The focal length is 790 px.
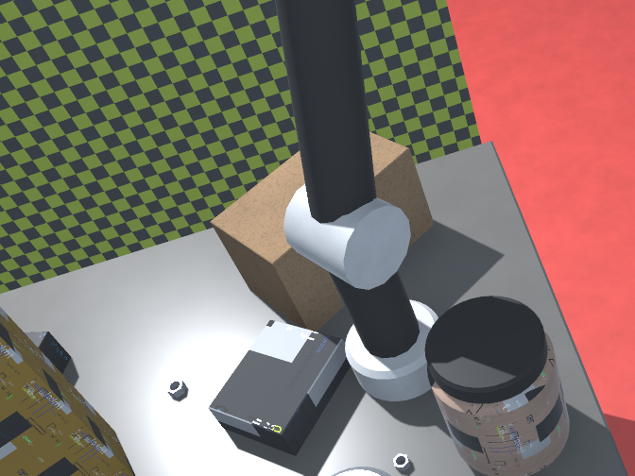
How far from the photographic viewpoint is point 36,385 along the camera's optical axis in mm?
514

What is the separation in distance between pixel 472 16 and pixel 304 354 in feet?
7.246

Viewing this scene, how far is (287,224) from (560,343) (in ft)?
0.705

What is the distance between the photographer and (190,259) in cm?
76.3

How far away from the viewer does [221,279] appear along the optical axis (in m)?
0.727

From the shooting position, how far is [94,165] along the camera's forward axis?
1.054m

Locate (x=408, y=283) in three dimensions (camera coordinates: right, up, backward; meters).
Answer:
(0.074, -0.037, -0.645)

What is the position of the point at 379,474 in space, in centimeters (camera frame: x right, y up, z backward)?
(2.9, -11.3, -37.7)

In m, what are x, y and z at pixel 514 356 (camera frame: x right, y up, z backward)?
(0.111, -0.067, -0.442)

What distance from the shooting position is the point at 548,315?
0.575 meters

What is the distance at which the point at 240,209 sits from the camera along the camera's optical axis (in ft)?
2.116

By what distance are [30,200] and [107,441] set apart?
1.931 ft

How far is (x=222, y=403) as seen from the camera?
0.582 meters

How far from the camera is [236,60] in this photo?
96.6 centimetres

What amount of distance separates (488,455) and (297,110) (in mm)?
236

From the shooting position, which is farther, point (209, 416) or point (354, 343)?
point (209, 416)

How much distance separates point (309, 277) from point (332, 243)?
0.147 metres

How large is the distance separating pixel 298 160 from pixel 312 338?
0.517 feet

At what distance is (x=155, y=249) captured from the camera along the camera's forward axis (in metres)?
0.792
